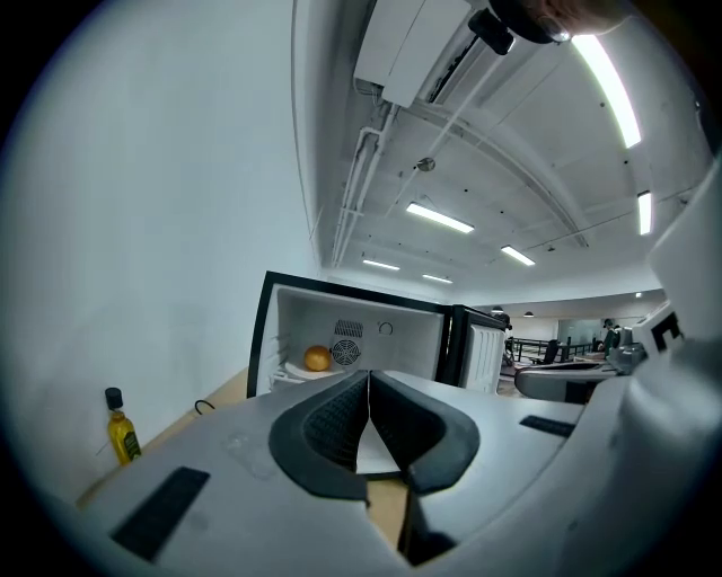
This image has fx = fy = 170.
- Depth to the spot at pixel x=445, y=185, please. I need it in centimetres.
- ~244.8 centimetres
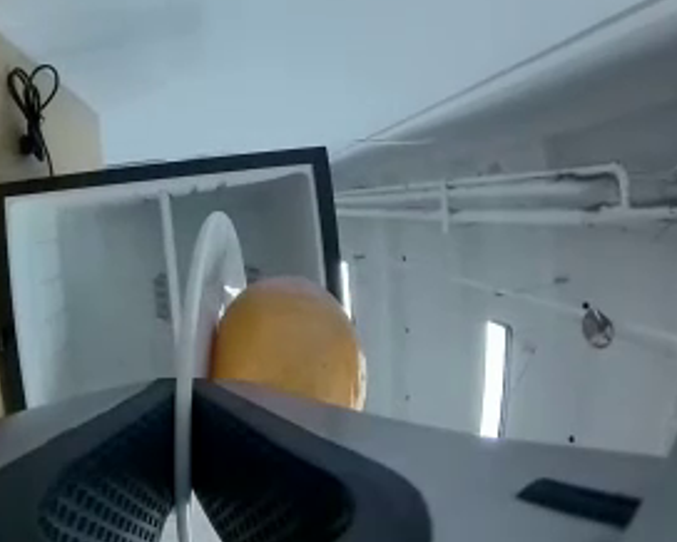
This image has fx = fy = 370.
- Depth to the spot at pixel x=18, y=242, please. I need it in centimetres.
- ~35.2 centimetres
